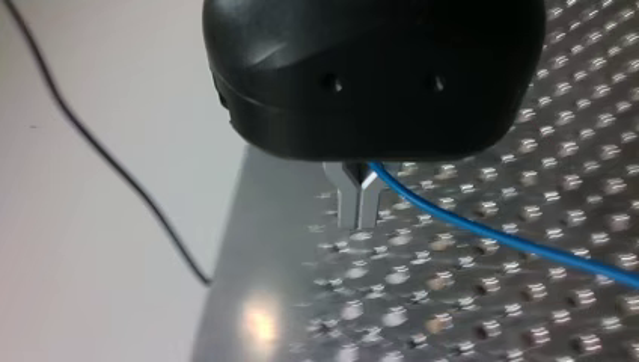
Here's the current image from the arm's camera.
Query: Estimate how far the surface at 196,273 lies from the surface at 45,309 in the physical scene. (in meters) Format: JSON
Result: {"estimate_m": 0.081}
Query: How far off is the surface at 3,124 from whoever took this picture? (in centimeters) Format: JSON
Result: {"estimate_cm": 30.4}
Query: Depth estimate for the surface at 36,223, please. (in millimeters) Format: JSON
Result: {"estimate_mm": 265}
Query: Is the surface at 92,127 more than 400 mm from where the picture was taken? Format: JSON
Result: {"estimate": false}
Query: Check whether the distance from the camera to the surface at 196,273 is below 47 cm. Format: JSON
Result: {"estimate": true}
